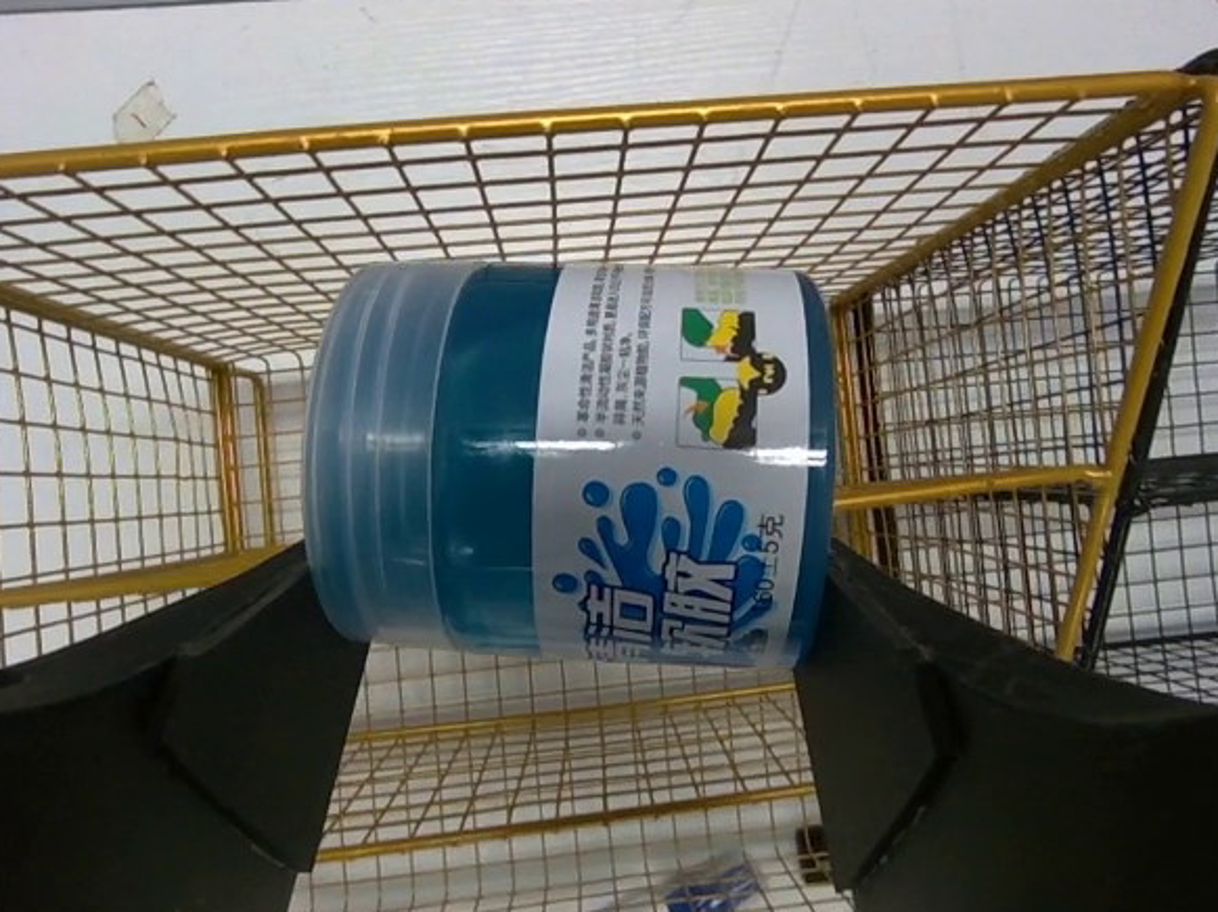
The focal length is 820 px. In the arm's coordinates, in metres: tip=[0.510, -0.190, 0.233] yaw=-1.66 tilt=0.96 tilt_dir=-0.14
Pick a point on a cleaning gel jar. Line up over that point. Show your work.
Cleaning gel jar: at (572, 488)
Going straight down, the gripper lands at: (578, 537)
Gap right in the image ≈ -0.002 m
Gap up in the image ≈ 0.008 m
Image right, in the arm's axes = (cos(yaw), sin(yaw)) = (cos(-1.66), sin(-1.66)) = (-0.089, -0.996)
Image up, in the arm's axes = (-sin(yaw), cos(yaw)) = (0.996, -0.089)
Move = gap right * image right + gap up * image up = -0.002 * (-0.089, -0.996) + 0.008 * (0.996, -0.089) = (0.008, 0.001) m
Goal = tip + move = (0.510, -0.190) + (0.008, 0.001) = (0.518, -0.189) m
Length of the move = sqrt(0.008^2 + 0.001^2) = 0.008 m
Lined up before moving (within 0.02 m)? 0.008 < 0.02, so yes
